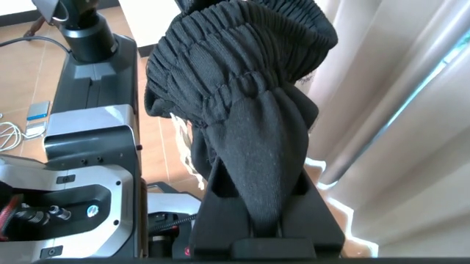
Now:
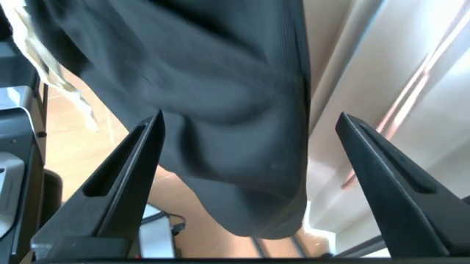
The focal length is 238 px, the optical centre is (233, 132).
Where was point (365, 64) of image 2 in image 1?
[440, 85]
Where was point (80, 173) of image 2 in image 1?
hidden
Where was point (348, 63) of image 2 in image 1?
[419, 81]
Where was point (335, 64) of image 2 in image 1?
[403, 81]
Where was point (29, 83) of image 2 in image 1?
[129, 101]
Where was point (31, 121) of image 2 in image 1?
[134, 137]
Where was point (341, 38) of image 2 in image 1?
[415, 56]
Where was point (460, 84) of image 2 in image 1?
out of view
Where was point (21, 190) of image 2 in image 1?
[133, 200]
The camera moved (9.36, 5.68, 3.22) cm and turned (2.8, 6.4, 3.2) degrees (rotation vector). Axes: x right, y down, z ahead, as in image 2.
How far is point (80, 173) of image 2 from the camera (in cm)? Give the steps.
Match in image 1: hidden, so can't triangulate
Depth by eye ≈ 117.6 cm
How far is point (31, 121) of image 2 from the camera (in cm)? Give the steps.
Match in image 1: (134, 137)
Lens distortion: small
Corrected for the turn = (134, 137) rotated by (-2.8, -6.4, -3.2) degrees = (102, 156)
Disparity in x = 102 − 31 = 71 px
Pixels from centre = 102 − 233 = -131 px
Depth = (focal length × move right − pixels from centre × move ahead) ÷ disparity = (238 × 9.36 − (-131) × 3.22) ÷ 71 = (2227.68 − (-421.82)) ÷ 71 = 2649.5 ÷ 71 = 37.3 cm
